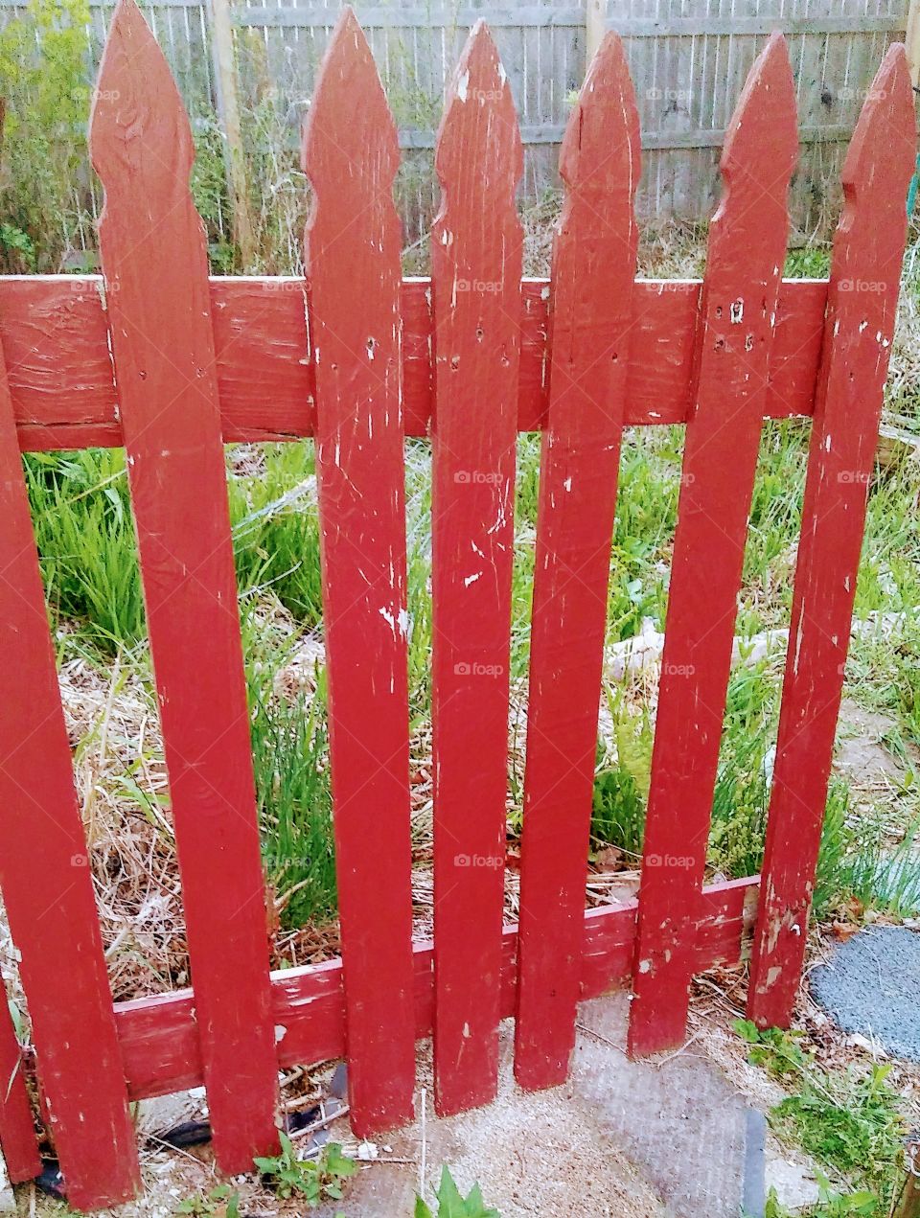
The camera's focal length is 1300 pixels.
<question>What's the depth of the surface at x=274, y=1046 in this frame? Roughly is fine.</question>
<answer>The depth is 1.3 meters.</answer>
<question>3 meters — is the red painted wood plank at x=475, y=556 closer than that to the camera? True or false?</question>
<answer>True.</answer>
<question>please estimate depth for the red wooden picket at x=363, y=554
Roughly is fine.</question>
<answer>The depth is 1.2 meters.</answer>
<question>Do you think the surface at x=82, y=291 or the surface at x=695, y=310 is closer to the camera?</question>
<answer>The closer one is the surface at x=82, y=291.</answer>
<question>In three-dimensional space, how far apart are the red painted wood plank at x=475, y=556 and the surface at x=274, y=1046? Roughly is fine.</question>
<answer>Just about 0.6 meters.</answer>
<question>i need the depth for the surface at x=197, y=397
Roughly is fine.</question>
<answer>1.1 meters or so.</answer>
